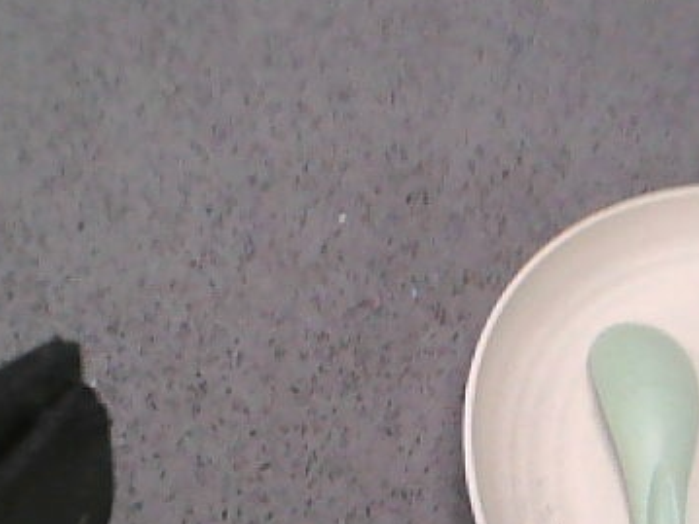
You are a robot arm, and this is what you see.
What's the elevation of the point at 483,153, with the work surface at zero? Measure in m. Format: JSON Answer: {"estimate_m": 0.00}
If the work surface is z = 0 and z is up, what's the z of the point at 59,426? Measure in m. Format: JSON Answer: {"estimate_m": 0.21}
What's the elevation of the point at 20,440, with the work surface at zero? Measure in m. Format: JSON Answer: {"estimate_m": 0.21}
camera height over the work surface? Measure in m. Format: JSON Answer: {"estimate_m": 0.28}
